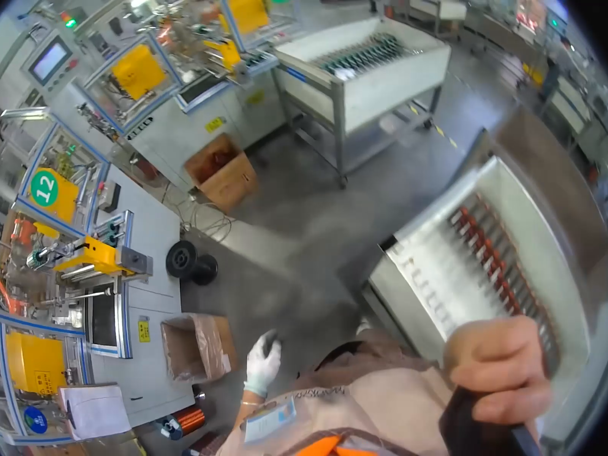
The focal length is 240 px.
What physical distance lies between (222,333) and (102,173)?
3.605 ft

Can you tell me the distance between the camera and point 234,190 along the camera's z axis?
1.60 meters

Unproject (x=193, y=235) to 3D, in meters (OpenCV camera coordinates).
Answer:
(-0.843, 0.056, 1.651)

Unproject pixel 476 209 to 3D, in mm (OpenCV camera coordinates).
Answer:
(726, -84, 787)

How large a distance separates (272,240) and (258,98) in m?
1.12

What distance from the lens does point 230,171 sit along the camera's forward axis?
4.608ft

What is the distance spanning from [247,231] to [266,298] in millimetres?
488

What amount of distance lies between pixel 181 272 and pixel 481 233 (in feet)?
5.06

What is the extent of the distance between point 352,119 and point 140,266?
3.725 ft

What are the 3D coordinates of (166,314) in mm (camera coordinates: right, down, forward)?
(-771, 492, 1098)

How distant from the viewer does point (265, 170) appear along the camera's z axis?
5.912 feet

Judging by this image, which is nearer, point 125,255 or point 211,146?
point 125,255

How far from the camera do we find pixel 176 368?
951mm

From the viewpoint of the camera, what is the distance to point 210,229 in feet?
5.41

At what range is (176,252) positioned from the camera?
129.7 centimetres

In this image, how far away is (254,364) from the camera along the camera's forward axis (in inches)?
16.00

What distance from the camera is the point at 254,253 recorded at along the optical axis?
4.831ft

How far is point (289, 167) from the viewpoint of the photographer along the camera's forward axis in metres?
1.75

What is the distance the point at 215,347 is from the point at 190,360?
0.604 ft
